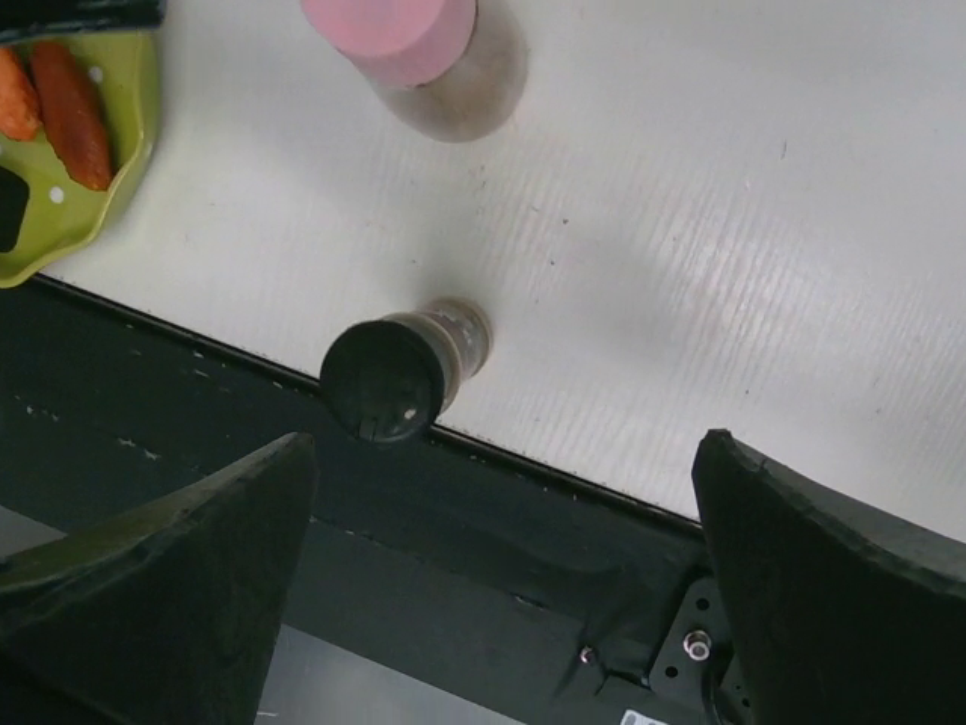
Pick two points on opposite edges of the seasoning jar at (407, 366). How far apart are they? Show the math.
Actual size ≈ 3.7 cm
Opposite edges: (392, 315), (426, 428)
Size in pixels = √((426 - 392)² + (428 - 315)²) = 118 px
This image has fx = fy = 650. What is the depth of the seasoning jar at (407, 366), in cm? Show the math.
Distance from the camera = focal length × actual size / size in pixels = 650 × 3.7 / 118 = 20.4 cm
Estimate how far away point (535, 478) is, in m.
0.318
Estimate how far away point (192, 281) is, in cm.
32.2
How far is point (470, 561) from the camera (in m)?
0.329
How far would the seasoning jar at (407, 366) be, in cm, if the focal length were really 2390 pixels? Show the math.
Distance from the camera = focal length × actual size / size in pixels = 2390 × 3.7 / 118 = 74.9 cm
